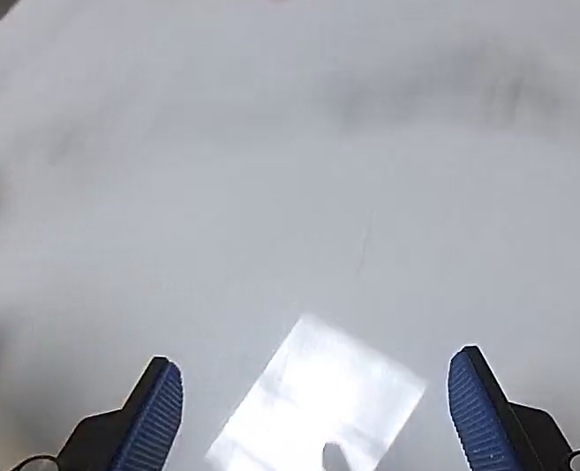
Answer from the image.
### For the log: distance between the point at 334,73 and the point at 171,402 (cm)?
20.2

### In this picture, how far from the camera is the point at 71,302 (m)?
0.251

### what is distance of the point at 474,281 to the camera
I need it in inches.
7.8

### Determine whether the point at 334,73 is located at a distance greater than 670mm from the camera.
no

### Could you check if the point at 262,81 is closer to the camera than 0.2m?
no

